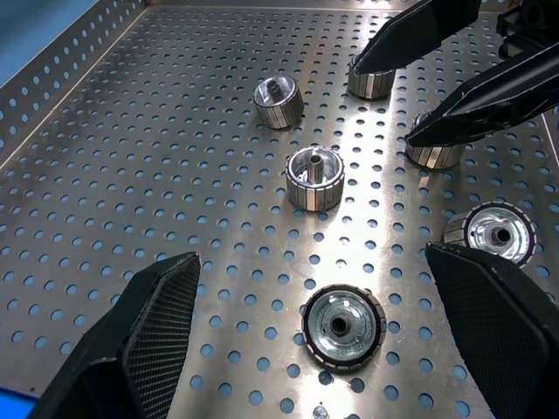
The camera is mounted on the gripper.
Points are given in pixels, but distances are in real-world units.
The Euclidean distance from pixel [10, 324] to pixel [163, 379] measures 0.184 meters.
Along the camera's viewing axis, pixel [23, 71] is 0.282 meters out.
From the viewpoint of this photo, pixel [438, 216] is 0.213 meters away.
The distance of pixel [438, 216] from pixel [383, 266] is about 0.052 meters.
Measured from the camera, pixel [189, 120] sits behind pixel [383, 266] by 0.087 meters.
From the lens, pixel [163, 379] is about 0.073 meters away.
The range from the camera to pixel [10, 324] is 0.197 meters.
